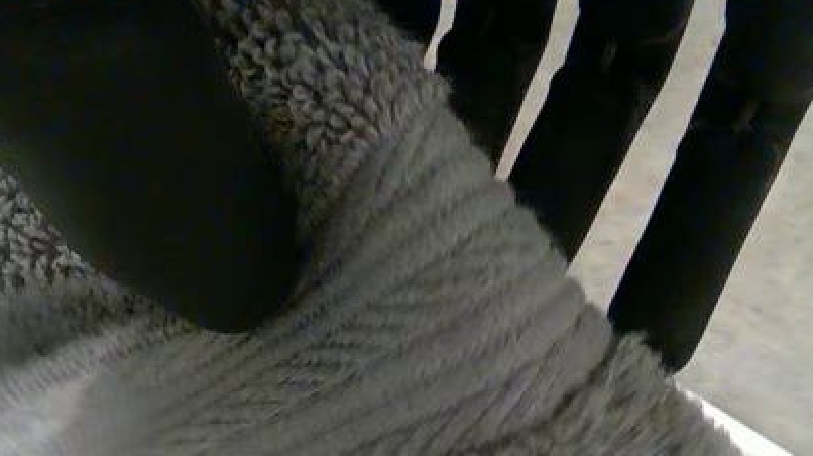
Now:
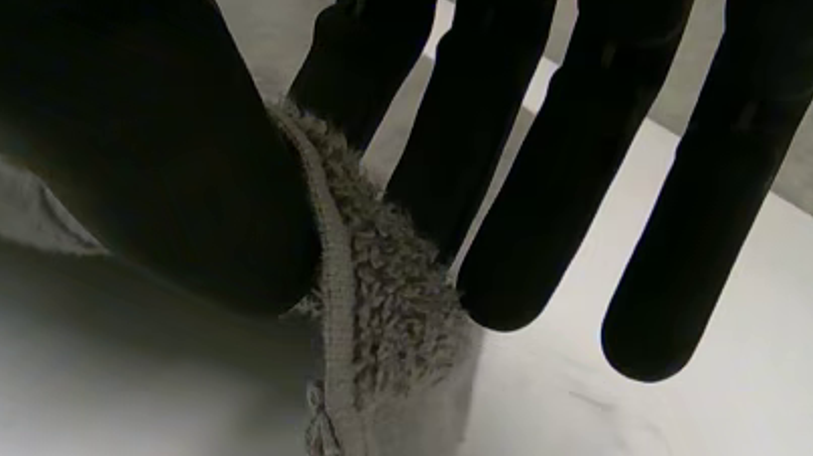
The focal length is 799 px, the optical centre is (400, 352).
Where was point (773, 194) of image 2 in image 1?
out of view
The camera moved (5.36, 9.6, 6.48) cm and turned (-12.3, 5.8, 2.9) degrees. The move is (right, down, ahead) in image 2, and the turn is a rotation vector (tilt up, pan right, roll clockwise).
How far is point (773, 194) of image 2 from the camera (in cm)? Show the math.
Match in image 1: out of view, so can't triangulate
Depth by eye ≈ 57.0 cm
